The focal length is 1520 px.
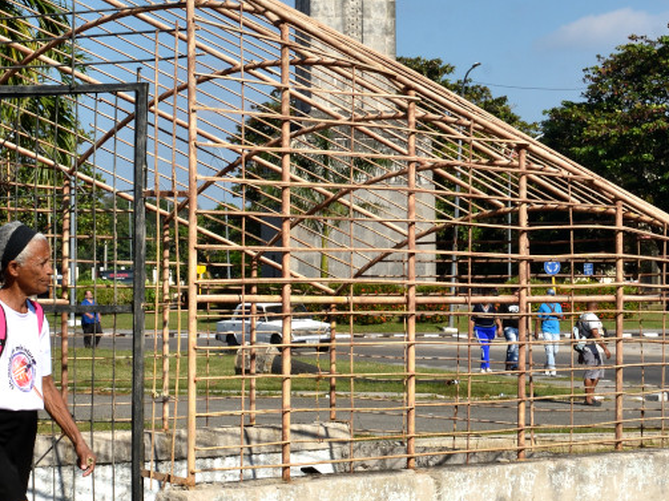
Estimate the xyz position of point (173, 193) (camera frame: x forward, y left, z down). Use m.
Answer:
(9.21, 0.98, -0.35)

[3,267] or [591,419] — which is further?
[591,419]

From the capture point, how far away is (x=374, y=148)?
13.6 metres

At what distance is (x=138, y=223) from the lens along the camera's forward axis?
8.78 m

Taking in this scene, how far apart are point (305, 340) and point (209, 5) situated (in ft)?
7.27

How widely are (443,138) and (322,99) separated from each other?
3.36 ft

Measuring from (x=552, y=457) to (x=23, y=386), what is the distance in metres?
5.72

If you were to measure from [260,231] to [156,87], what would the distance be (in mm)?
9505

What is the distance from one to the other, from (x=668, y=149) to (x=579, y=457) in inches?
2090

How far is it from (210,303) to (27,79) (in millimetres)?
4580

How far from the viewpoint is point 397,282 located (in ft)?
31.0

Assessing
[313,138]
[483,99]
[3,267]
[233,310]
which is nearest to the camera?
[3,267]

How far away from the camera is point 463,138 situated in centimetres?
1059

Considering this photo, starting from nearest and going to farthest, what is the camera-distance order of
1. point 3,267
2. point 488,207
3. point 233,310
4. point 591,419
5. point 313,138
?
point 3,267 < point 233,310 < point 488,207 < point 313,138 < point 591,419

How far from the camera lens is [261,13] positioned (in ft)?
31.4

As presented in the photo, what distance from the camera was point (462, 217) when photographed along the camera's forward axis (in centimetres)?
1189

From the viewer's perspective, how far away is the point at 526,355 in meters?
10.6

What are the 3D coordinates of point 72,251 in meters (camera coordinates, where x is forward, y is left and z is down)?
(10.11, 1.76, 0.01)

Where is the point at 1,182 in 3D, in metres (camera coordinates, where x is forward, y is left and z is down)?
(12.16, 2.70, -0.55)

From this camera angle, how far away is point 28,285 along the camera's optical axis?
6.29 meters

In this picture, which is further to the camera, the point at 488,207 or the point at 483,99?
the point at 483,99

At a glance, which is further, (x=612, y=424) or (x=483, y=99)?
(x=483, y=99)

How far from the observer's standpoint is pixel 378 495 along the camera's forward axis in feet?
30.6
